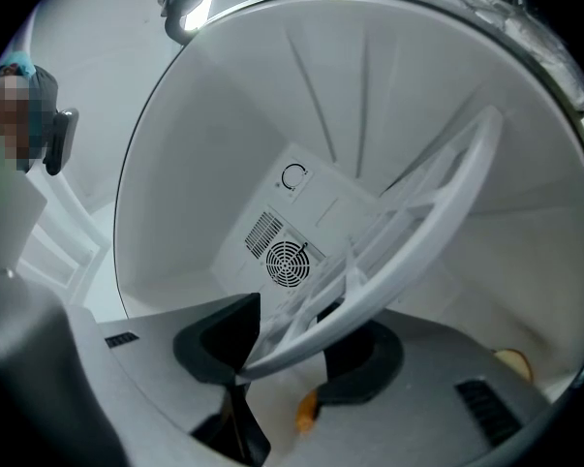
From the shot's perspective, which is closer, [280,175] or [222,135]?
[222,135]

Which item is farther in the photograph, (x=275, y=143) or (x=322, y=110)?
(x=275, y=143)

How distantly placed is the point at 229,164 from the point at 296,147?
0.383 feet

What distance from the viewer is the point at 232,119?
13.7cm

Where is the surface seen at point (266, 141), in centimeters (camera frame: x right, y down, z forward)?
(-3.9, -14.0, 19.8)

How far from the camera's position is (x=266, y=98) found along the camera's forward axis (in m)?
0.113

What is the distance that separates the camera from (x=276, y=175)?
0.807 ft

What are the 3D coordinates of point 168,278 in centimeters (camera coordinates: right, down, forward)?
(-24.4, 9.3, 23.2)

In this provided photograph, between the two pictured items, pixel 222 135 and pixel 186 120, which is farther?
pixel 222 135

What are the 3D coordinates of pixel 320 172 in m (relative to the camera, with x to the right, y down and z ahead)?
(0.045, -0.096, 0.217)

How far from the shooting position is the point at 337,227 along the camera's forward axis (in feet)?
0.707

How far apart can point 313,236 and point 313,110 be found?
17.2 centimetres

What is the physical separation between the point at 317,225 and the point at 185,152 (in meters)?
0.202

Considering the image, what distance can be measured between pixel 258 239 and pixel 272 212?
2.36 inches

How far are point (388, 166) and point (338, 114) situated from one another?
58 millimetres

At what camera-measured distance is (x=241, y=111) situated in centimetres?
13.6

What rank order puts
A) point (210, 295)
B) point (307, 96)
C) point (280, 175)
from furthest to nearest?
point (210, 295) → point (280, 175) → point (307, 96)

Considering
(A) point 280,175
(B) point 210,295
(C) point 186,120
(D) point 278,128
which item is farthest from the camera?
(B) point 210,295

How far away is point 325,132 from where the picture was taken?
0.121m

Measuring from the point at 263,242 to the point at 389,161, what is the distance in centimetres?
22.8

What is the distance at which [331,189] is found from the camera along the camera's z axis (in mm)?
214

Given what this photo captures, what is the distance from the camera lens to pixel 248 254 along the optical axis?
28.3 cm

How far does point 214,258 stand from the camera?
12.44 inches
